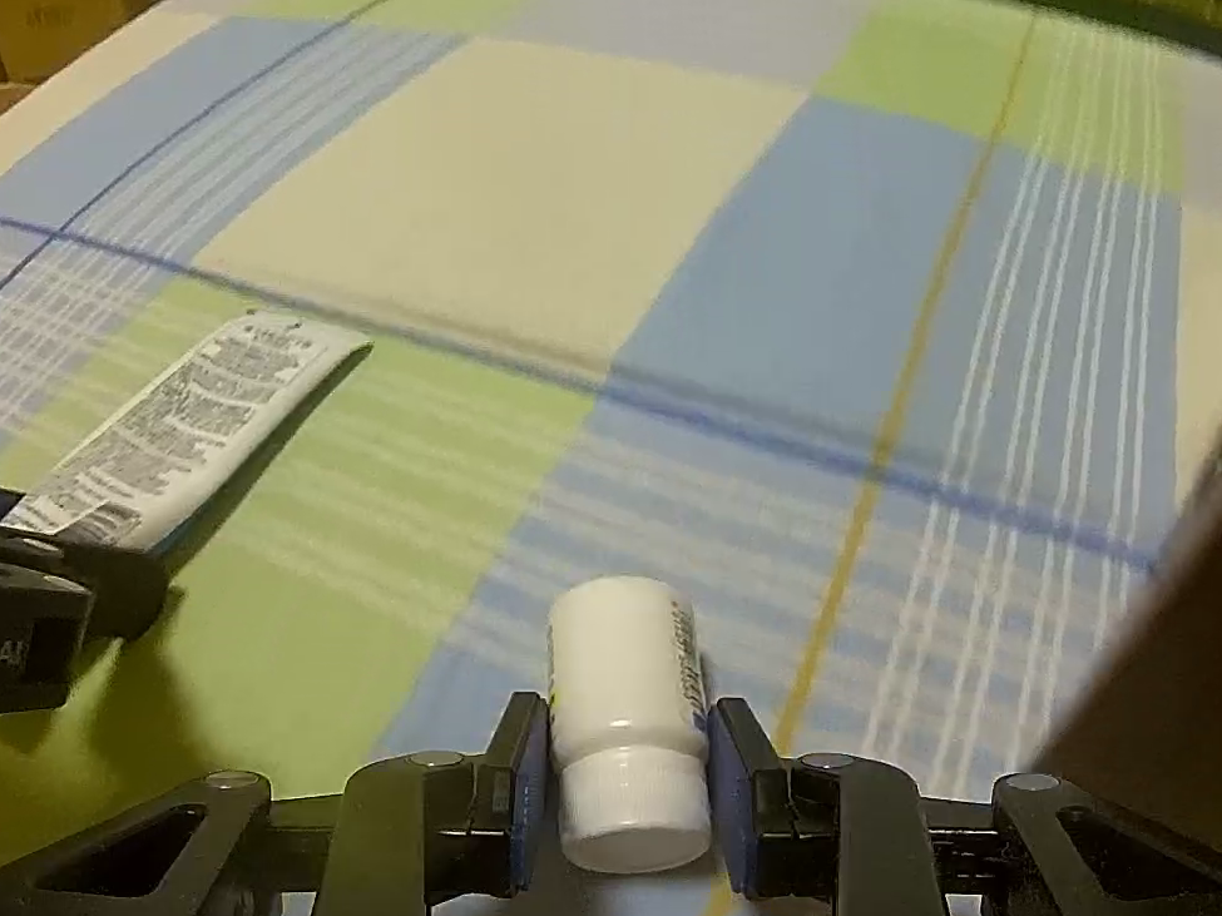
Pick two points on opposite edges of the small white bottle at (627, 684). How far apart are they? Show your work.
Real size ≈ 4.6 cm
Edges: (625, 575), (633, 874)
Size in pixels = √((633 - 625)² + (874 - 575)²) = 299 px
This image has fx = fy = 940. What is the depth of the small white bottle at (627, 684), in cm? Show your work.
Distance from the camera = focal length × real size / size in pixels = 940 × 4.6 / 299 = 14.5 cm
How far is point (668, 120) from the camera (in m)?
0.309
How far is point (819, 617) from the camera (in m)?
0.185
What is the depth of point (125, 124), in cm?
32.8
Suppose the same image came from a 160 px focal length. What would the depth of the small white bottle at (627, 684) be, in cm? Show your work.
Distance from the camera = focal length × real size / size in pixels = 160 × 4.6 / 299 = 2.5 cm
